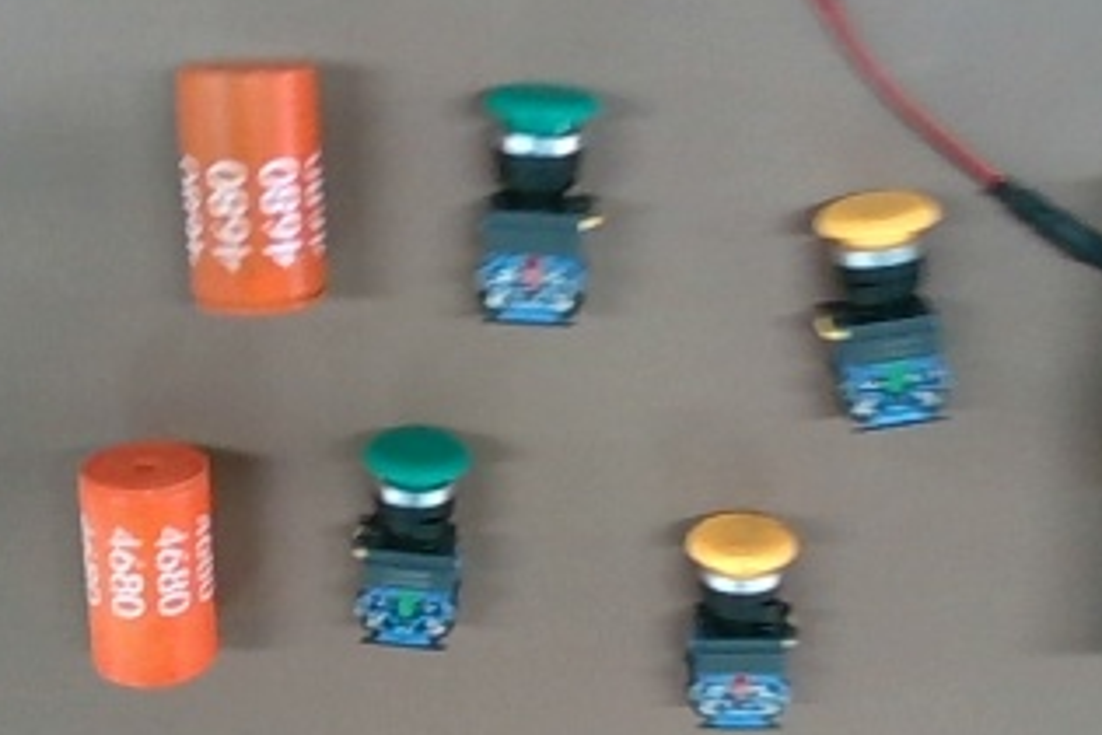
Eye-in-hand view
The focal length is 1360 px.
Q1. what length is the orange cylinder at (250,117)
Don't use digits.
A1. eight centimetres

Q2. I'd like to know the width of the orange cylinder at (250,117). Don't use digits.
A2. five centimetres

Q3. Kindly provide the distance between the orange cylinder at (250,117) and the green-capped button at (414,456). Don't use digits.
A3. thirteen centimetres

